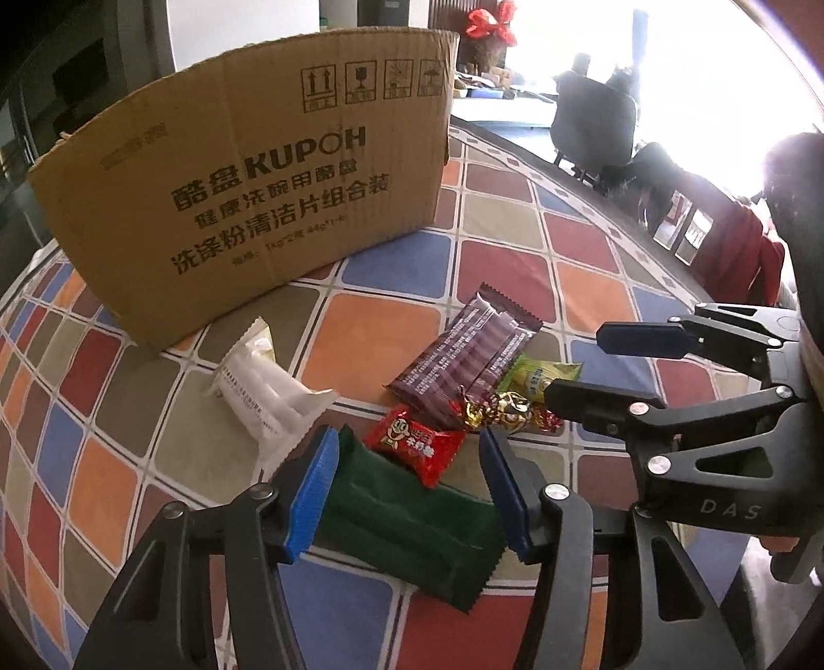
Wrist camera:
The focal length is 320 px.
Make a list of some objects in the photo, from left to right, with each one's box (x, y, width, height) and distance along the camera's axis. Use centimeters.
white snack packet: [209, 317, 129, 162]; 12.4 cm
dark green snack packet: [315, 426, 190, 187]; 11.4 cm
red candy: [364, 405, 102, 83]; 12.5 cm
purple snack packet: [387, 284, 155, 146]; 16.5 cm
gold wrapped candy: [455, 389, 107, 43]; 13.6 cm
black office chair: [550, 71, 87, 110]; 86.4 cm

